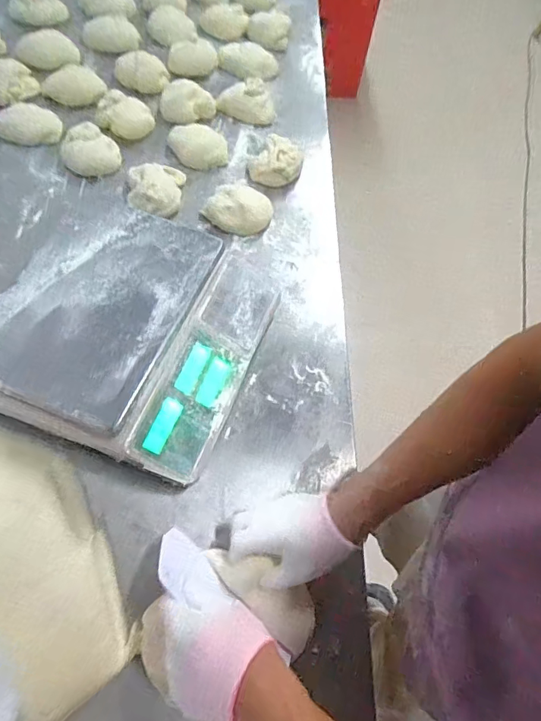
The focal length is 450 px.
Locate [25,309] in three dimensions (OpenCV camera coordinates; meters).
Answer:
(-0.314, -0.066, 0.584)

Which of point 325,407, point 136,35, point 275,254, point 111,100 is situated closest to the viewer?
point 325,407

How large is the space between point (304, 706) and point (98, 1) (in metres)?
1.473

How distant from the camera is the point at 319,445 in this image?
0.635 meters

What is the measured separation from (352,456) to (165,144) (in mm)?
692

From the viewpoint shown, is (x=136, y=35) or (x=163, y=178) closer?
(x=163, y=178)

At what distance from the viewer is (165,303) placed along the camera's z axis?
1.929 ft

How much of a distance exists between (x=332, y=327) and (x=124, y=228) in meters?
0.342

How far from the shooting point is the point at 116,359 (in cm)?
55.7

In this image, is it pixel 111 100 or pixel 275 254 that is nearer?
pixel 275 254

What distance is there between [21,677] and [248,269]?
0.549m

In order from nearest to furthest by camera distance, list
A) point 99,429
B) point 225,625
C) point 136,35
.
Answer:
point 225,625 → point 99,429 → point 136,35

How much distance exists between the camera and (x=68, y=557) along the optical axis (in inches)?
21.39

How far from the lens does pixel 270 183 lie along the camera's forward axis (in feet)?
2.775

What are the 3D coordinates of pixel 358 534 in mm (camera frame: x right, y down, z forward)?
(93, 185, 482)

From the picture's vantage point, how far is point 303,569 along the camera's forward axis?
50.2cm

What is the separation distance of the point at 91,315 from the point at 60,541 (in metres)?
0.280

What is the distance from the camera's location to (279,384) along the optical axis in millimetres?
671

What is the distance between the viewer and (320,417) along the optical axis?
651mm

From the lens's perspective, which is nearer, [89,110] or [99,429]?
[99,429]

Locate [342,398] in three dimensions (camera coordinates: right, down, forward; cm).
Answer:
(10.5, 5.5, 66.7)

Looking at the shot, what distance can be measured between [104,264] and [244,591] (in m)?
0.451

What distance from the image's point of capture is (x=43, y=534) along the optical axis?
1.783 ft
